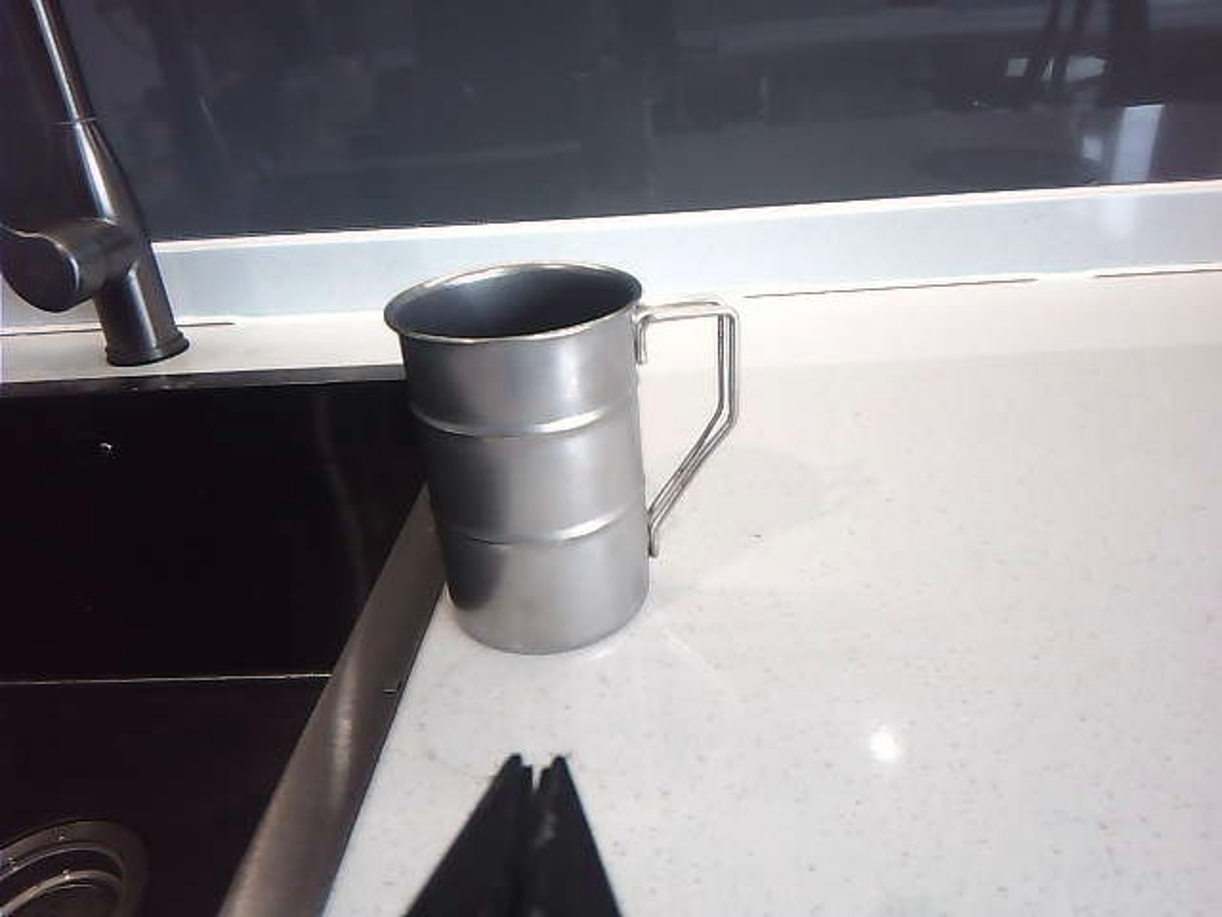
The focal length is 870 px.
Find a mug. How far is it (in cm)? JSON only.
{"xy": [541, 461], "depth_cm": 24.2}
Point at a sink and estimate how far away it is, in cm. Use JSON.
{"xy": [172, 554], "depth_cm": 50.4}
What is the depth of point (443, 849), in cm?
21.1
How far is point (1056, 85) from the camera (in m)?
0.546
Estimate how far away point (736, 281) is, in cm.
57.9
